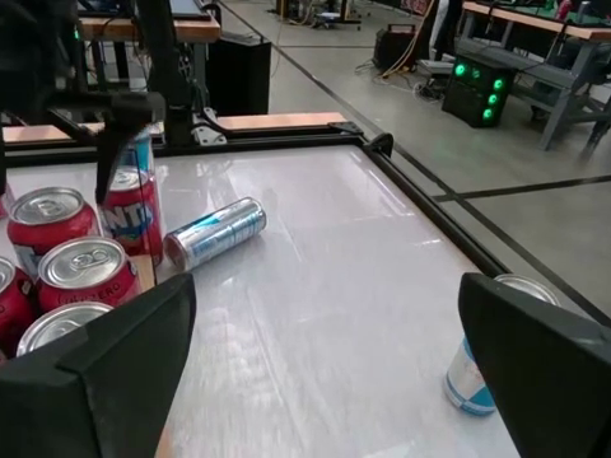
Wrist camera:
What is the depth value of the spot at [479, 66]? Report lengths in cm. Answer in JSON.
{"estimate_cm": 363.7}

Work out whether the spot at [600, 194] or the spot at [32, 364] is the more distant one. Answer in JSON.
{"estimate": "spot at [600, 194]"}

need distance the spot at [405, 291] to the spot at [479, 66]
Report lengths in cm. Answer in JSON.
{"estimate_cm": 371.4}

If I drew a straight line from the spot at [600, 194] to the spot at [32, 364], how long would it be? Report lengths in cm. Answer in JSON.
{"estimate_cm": 352.6}

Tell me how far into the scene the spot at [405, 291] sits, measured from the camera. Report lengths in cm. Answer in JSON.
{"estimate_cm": 52.9}

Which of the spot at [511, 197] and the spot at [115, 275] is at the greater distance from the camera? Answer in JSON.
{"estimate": "spot at [511, 197]"}

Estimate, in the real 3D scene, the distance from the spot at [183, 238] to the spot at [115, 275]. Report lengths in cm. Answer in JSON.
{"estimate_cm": 22.1}

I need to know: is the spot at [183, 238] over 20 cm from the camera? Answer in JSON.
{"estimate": true}

